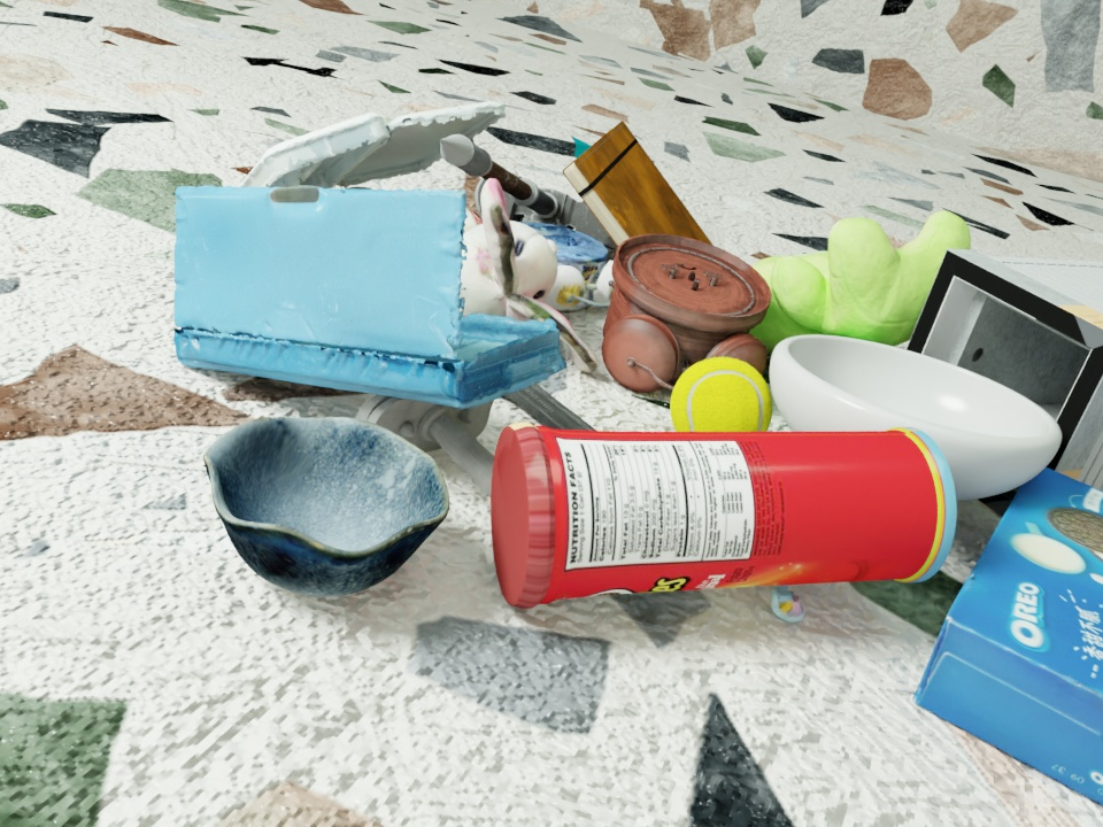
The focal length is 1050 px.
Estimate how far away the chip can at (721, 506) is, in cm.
51.9
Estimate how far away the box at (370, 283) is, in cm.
58.7
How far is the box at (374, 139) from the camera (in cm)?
81.9
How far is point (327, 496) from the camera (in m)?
0.456
